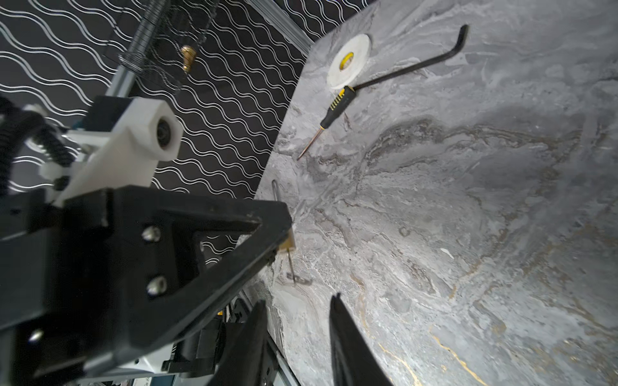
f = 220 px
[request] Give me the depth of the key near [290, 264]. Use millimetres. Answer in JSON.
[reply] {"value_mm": 422}
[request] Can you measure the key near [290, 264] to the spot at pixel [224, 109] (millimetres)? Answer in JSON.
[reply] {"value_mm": 468}
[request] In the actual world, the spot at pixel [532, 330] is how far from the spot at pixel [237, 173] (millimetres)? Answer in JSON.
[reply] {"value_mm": 656}
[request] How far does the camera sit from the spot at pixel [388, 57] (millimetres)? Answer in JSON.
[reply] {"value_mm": 401}
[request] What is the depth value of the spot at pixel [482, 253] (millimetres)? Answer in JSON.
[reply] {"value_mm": 208}
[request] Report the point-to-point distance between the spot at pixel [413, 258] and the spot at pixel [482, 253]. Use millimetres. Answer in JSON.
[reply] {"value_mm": 66}
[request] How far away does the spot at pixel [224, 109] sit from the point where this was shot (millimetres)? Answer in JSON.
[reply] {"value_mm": 644}
